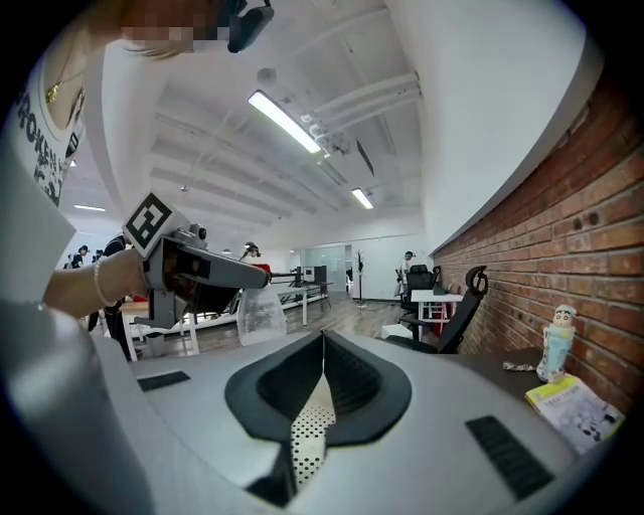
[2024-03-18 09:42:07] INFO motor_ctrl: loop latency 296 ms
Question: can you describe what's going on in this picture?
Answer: it's a fisheye view of a bright indoor workspace, with someone's arm by a hand-held gripper device on the left, a pale table in front, and chairs and desks further back.

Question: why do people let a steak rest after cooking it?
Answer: resting helps the meat hold onto its juices when you cut it.

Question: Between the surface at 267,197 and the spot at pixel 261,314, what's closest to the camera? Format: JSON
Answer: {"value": "spot at pixel 261,314"}

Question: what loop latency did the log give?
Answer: 296 ms

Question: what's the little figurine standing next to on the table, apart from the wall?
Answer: a magazine or booklet with a yellow edge

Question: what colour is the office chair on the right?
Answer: black

